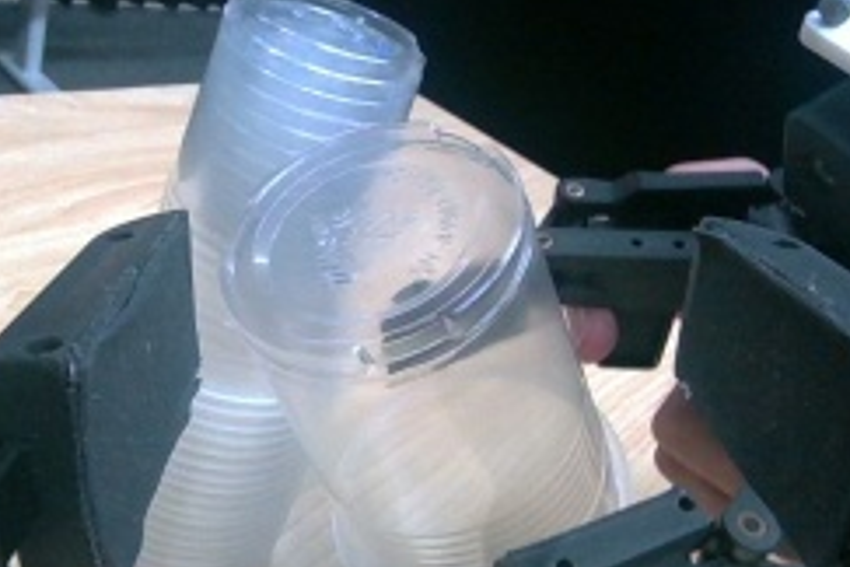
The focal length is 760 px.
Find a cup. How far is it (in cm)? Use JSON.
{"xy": [390, 292], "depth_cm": 10.9}
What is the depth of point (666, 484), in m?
0.374
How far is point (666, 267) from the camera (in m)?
0.187
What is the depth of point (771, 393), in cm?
8.1
